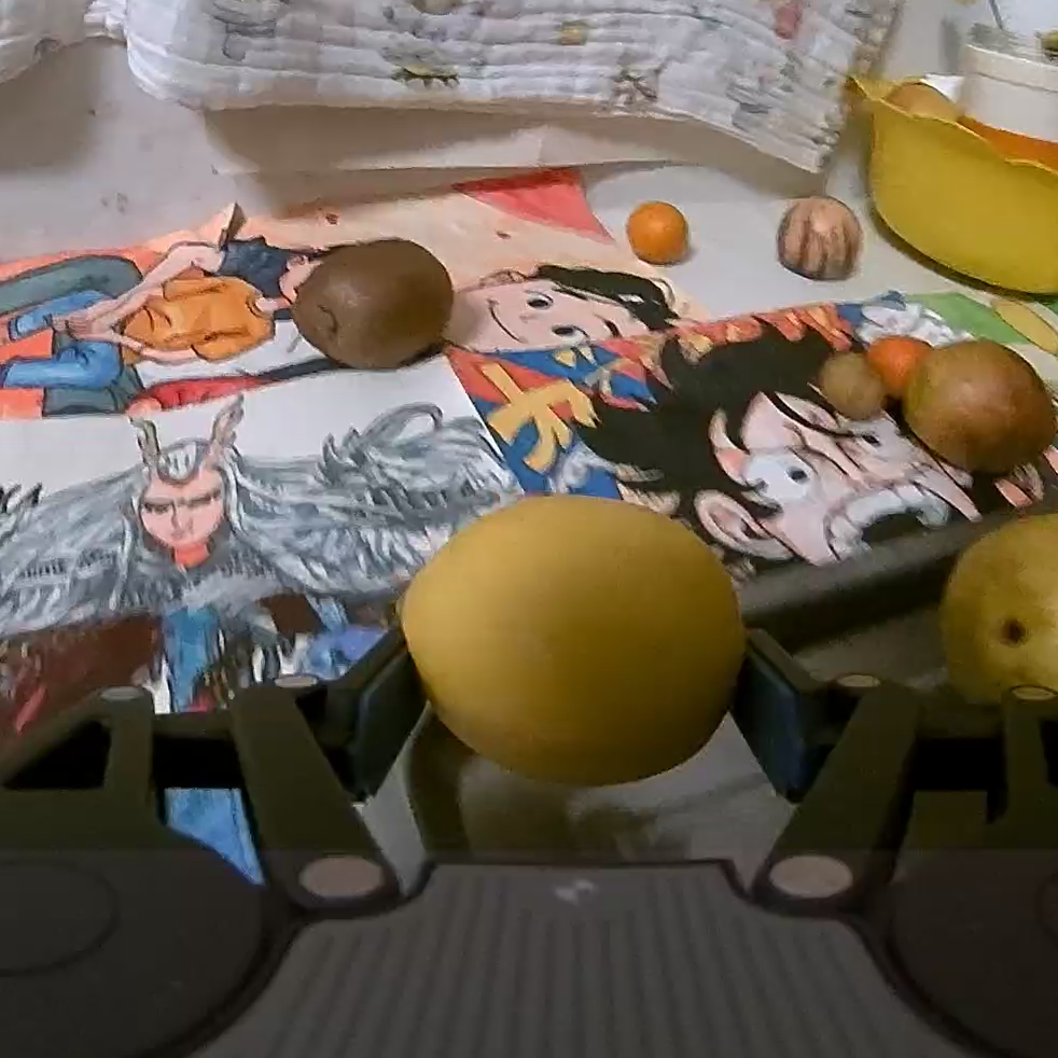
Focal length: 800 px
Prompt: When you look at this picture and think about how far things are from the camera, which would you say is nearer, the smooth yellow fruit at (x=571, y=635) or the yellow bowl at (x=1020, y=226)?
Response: The smooth yellow fruit

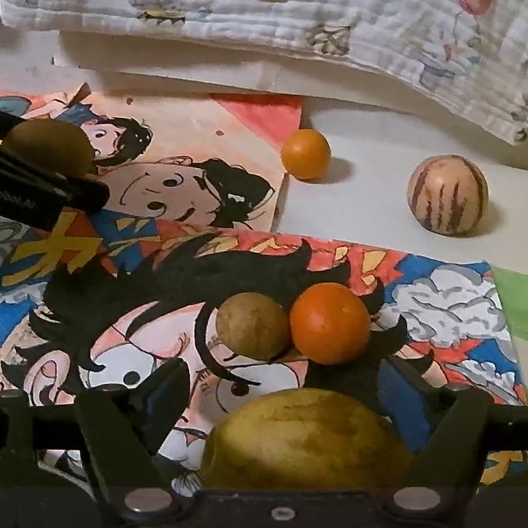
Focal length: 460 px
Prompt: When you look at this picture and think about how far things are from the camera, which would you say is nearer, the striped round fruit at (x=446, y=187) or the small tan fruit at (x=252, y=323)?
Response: The small tan fruit

